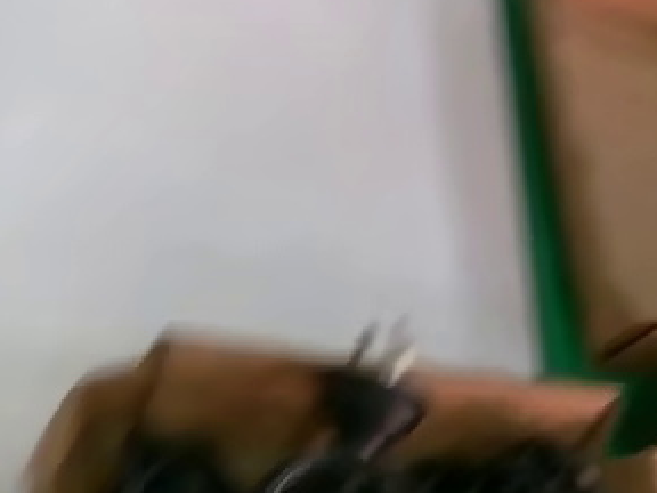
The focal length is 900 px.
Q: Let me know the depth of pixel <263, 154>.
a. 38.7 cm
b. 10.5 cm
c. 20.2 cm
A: a. 38.7 cm
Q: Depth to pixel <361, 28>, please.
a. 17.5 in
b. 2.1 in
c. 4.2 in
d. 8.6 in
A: a. 17.5 in
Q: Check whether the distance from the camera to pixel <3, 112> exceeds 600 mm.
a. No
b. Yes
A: a. No
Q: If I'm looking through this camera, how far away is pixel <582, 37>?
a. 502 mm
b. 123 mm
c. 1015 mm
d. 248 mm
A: a. 502 mm
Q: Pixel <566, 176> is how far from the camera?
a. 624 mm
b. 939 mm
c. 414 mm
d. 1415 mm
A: c. 414 mm
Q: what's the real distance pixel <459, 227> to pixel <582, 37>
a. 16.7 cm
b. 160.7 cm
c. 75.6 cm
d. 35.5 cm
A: a. 16.7 cm
